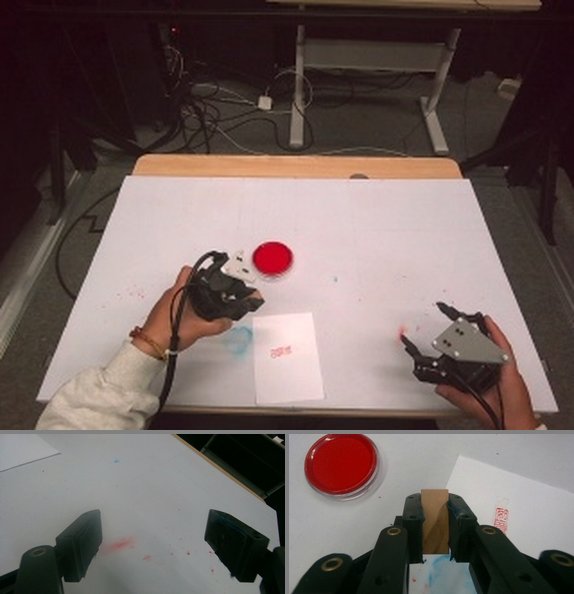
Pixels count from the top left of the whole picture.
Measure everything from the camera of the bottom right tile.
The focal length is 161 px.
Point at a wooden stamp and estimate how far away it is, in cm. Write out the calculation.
Position in the image: (435, 520)
Edges: (434, 489), (434, 552)
Size in the image = 552 - 489 = 63 px
Real size ~ 3.9 cm
Depth = focal length * real size / size in the image = 161 * 3.9 / 63 = 10.0 cm
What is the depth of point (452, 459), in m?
0.183
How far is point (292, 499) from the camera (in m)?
0.174
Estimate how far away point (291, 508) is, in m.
0.171
